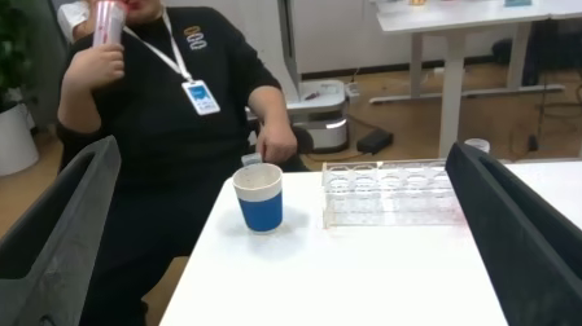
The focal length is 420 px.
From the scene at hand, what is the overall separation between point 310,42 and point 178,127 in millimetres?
2743

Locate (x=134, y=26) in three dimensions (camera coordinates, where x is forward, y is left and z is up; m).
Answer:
(1.129, 0.437, 0.381)

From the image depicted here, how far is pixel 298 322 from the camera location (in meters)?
0.501

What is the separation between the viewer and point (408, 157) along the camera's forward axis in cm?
226.9

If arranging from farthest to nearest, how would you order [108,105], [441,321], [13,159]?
[13,159] > [108,105] > [441,321]

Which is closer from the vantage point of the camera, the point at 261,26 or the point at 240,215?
the point at 240,215

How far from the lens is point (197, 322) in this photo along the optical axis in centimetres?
51.1

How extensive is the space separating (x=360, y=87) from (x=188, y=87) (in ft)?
7.834

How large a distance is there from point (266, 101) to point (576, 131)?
1.940m

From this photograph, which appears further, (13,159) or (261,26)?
(13,159)

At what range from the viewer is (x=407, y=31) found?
1.709 meters

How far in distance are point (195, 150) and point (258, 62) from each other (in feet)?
1.268

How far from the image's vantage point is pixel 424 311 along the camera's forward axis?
1.652 ft

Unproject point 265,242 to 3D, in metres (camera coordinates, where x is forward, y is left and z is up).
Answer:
(0.635, 0.041, -0.121)

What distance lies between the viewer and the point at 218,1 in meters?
3.399

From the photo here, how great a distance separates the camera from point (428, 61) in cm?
356.3

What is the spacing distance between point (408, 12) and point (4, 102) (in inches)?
100.66

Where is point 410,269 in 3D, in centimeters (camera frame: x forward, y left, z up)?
(56.2, -15.4, -14.0)

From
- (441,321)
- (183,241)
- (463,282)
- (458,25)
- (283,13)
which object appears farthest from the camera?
(283,13)

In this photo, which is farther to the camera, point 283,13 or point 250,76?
point 283,13

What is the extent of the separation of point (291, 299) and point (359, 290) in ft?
0.287

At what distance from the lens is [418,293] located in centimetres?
52.8

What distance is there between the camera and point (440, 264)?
1.861 feet
